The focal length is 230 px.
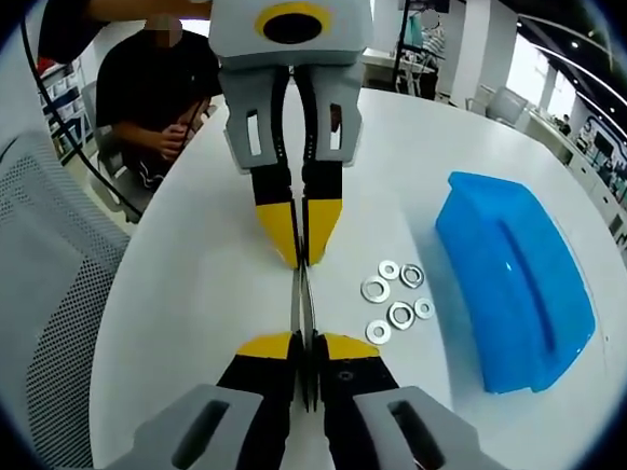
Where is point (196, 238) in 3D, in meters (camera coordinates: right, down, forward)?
(-0.092, 0.003, 0.164)

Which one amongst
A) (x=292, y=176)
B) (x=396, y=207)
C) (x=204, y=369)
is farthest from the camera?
(x=292, y=176)

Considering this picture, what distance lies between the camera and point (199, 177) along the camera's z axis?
215 mm

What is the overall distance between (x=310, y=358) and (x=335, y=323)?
0.026m

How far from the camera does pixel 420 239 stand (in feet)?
0.567

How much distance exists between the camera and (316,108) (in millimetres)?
111

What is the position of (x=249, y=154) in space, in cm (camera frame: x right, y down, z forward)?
(-3.5, -4.4, 11.6)

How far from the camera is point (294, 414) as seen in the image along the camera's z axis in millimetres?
93

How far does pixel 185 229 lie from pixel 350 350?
0.518ft

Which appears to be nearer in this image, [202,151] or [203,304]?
[203,304]

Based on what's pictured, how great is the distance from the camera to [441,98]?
124.66 inches

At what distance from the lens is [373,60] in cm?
145.0

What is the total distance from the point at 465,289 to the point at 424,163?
17.5cm

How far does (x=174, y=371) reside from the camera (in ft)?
0.326

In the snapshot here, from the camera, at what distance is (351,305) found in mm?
137

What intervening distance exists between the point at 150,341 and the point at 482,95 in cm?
412.3

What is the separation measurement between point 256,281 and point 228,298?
2.2cm

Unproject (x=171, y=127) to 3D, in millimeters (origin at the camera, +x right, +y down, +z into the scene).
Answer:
(-419, -316, 522)

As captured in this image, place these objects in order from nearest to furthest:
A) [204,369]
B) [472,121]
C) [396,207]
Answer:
[204,369] < [396,207] < [472,121]

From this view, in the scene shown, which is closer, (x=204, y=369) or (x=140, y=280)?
(x=204, y=369)

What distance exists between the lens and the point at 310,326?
0.126m

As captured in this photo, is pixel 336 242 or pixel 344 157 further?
pixel 336 242

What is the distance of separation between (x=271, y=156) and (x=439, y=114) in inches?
19.00
